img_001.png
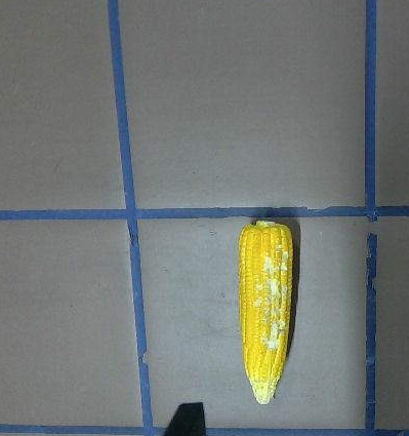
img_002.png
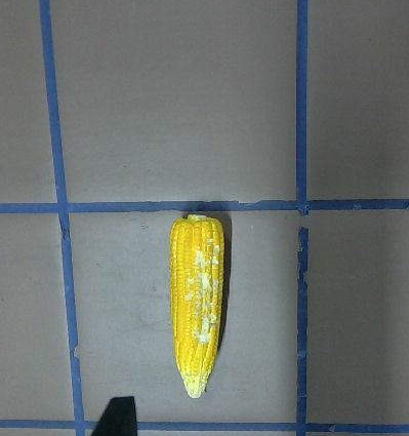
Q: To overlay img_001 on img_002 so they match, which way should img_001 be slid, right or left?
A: Left.
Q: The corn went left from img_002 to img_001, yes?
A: No.
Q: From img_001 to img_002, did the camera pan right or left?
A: Right.
